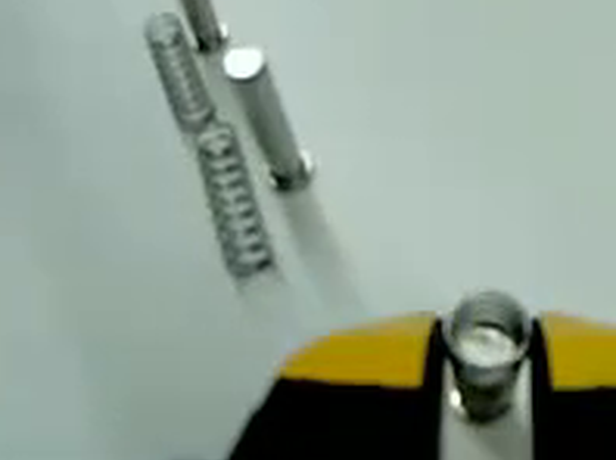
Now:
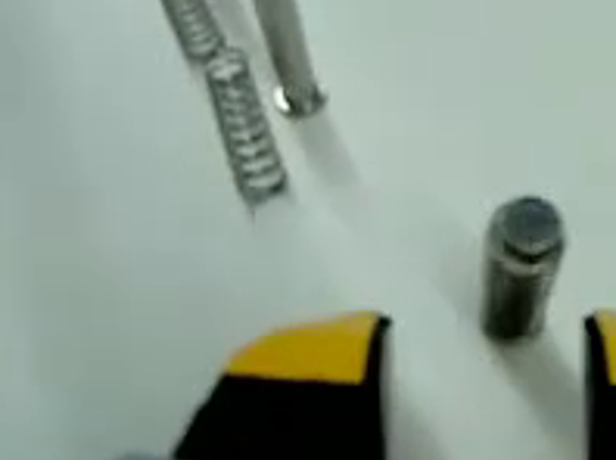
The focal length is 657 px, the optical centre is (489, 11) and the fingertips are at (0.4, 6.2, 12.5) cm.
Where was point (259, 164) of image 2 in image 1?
[247, 240]
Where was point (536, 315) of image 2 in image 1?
[503, 399]
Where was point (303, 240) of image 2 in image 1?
[290, 316]
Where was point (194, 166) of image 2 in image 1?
[186, 236]
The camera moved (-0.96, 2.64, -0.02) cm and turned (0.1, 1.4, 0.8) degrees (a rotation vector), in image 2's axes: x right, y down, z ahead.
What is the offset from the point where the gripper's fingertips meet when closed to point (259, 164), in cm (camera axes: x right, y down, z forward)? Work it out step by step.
In image 1: (247, 240)
Lens distortion: too large to triangulate
Depth ≈ 18.3 cm
Right of the camera ≈ -6.8 cm
Down from the camera ≈ 4.6 cm
From the fingertips = (right, down, depth) − fingertips = (-6.8, 4.6, 18.3) − (0.4, 6.2, 12.5) = (-7.2, -1.6, 5.8) cm
If I closed now, would that point be between the fingertips? no
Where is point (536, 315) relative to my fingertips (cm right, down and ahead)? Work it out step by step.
In image 1: (503, 399)
Lens distortion: too large to triangulate
Depth ≈ 14.0 cm
Right of the camera ≈ 1.1 cm
Down from the camera ≈ 7.0 cm
From the fingertips = (right, down, depth) − fingertips = (1.1, 7.0, 14.0) − (0.4, 6.2, 12.5) = (0.7, 0.8, 1.5) cm
If I closed now, would that point be between the fingertips? maybe
